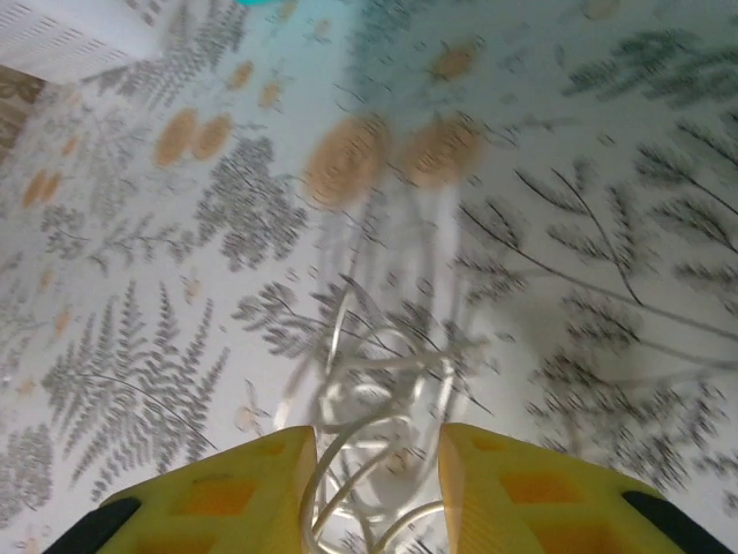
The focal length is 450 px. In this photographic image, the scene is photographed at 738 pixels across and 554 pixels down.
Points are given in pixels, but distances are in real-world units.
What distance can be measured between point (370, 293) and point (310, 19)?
0.163 metres

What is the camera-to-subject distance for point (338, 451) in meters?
0.130

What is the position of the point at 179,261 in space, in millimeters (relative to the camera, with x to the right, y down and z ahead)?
(-95, -7, 220)

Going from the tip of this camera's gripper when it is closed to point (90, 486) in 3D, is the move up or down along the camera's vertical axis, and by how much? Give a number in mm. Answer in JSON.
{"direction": "down", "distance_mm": 58}

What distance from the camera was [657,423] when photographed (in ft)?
0.311

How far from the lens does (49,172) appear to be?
385 millimetres

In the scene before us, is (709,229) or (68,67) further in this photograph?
(68,67)

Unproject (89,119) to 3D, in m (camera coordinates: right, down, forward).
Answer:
(-0.237, -0.131, 0.372)

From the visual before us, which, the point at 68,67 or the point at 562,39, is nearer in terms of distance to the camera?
the point at 562,39

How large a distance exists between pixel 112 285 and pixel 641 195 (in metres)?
0.255

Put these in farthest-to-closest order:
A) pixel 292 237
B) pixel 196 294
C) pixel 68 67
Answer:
pixel 68 67
pixel 196 294
pixel 292 237

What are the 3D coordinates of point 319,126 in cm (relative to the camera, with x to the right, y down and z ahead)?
(-2.3, -6.5, 19.4)

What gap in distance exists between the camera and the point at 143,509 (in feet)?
0.202

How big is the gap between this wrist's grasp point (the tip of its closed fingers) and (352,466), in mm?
40

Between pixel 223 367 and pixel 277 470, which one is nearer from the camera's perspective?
pixel 277 470

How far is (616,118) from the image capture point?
122mm

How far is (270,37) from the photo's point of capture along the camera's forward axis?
0.247 m

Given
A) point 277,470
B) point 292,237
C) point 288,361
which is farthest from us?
point 292,237

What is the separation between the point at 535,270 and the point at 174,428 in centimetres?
15.0

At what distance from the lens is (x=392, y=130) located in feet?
0.554

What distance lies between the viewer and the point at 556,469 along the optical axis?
0.071 m

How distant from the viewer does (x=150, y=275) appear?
0.230 metres

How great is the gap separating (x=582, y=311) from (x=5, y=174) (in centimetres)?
57.1

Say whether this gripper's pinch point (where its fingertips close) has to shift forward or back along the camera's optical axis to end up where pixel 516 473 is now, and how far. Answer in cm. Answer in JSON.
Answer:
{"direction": "back", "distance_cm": 2.2}

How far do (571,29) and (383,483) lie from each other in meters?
0.148

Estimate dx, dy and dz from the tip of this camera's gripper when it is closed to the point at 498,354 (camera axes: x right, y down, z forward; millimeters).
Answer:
(32, -15, 25)
